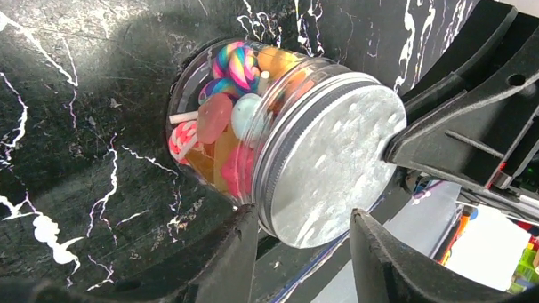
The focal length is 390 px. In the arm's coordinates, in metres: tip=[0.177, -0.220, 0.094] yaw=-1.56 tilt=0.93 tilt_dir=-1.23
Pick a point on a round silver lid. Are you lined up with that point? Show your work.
Round silver lid: pixel (326, 178)
Spot straight below the gripper: (287, 205)
Offset right in the picture ≈ 0.021 m
Offset up in the picture ≈ 0.004 m
Picture right, in the arm's axes = (cos(yaw), sin(yaw)) = (cos(-1.56), sin(-1.56)) = (0.011, -1.000)
Picture up, in the arm's axes = (-sin(yaw), cos(yaw)) = (1.000, 0.011)
Move = offset right · picture right + offset up · picture up = 0.021 · (0.011, -1.000) + 0.004 · (1.000, 0.011) = (0.004, -0.021) m
Goal = tip + move = (0.177, -0.220) + (0.004, -0.021) = (0.181, -0.241) m
Distance to move = √(0.004² + (-0.021)²) = 0.021 m
Lined up (within 0.02 m)? 0.021 ≥ 0.02, so no
